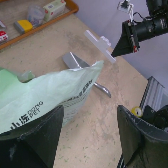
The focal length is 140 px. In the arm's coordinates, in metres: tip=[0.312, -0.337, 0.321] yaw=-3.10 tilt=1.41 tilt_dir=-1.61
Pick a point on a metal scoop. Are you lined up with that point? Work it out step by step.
Metal scoop: pixel (75, 62)
Spot straight below the gripper: (45, 145)
Gap right in the image ≈ 0.052 m
Gap up in the image ≈ 0.302 m
Image right, in the arm's axes = (cos(yaw), sin(yaw)) = (cos(-3.10), sin(-3.10)) = (-0.999, -0.042)
Image up, in the arm's axes = (-sin(yaw), cos(yaw)) = (0.042, -0.999)
Move = gap right · image right + gap up · image up = 0.052 · (-0.999, -0.042) + 0.302 · (0.042, -0.999) = (-0.039, -0.304) m
Goal = tip + move = (0.312, -0.337) + (-0.039, -0.304) = (0.273, -0.641) m
Length of the move = √((-0.039)² + (-0.304)²) = 0.306 m
Lined up (within 0.02 m)? 0.306 ≥ 0.02, so no
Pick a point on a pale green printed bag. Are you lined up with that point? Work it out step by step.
Pale green printed bag: pixel (37, 95)
Spot straight below the gripper: (45, 145)
Gap right in the image ≈ -0.055 m
Gap up in the image ≈ 0.052 m
Image right, in the arm's axes = (cos(yaw), sin(yaw)) = (cos(-3.10), sin(-3.10)) = (-0.999, -0.042)
Image up, in the arm's axes = (-sin(yaw), cos(yaw)) = (0.042, -0.999)
Move = gap right · image right + gap up · image up = -0.055 · (-0.999, -0.042) + 0.052 · (0.042, -0.999) = (0.057, -0.050) m
Goal = tip + move = (0.312, -0.337) + (0.057, -0.050) = (0.369, -0.387) m
Length of the move = √(0.057² + (-0.050)²) = 0.076 m
Lined up (within 0.02 m)? 0.076 ≥ 0.02, so no
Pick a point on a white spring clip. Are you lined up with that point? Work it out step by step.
White spring clip: pixel (100, 45)
Spot straight below the gripper: (45, 145)
Gap right in the image ≈ 0.102 m
Gap up in the image ≈ 0.314 m
Image right, in the arm's axes = (cos(yaw), sin(yaw)) = (cos(-3.10), sin(-3.10)) = (-0.999, -0.042)
Image up, in the arm's axes = (-sin(yaw), cos(yaw)) = (0.042, -0.999)
Move = gap right · image right + gap up · image up = 0.102 · (-0.999, -0.042) + 0.314 · (0.042, -0.999) = (-0.089, -0.318) m
Goal = tip + move = (0.312, -0.337) + (-0.089, -0.318) = (0.223, -0.655) m
Length of the move = √((-0.089)² + (-0.318)²) = 0.330 m
Lined up (within 0.02 m)? 0.330 ≥ 0.02, so no
